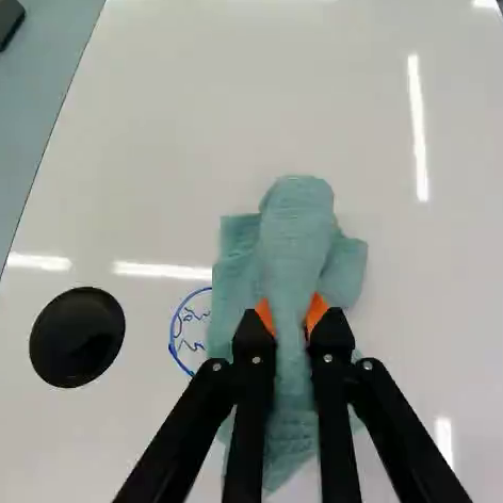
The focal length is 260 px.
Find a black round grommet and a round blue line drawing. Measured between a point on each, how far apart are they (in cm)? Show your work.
Black round grommet: at (78, 331), depth ≈ 23.3 cm
Round blue line drawing: at (187, 338), depth ≈ 23.5 cm
Gap across the image ≈ 10.2 cm
Depth gap = 23.5 - 23.3 = 0.2 cm
Straight-line distance = sqrt(gap across the image^2 + depth gap^2) = sqrt(10.2^2 + 0.2^2) = 10.2 cm
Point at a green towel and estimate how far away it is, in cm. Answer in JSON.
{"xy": [286, 252], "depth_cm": 16.0}
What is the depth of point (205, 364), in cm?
12.5
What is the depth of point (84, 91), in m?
0.315
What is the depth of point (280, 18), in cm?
35.3
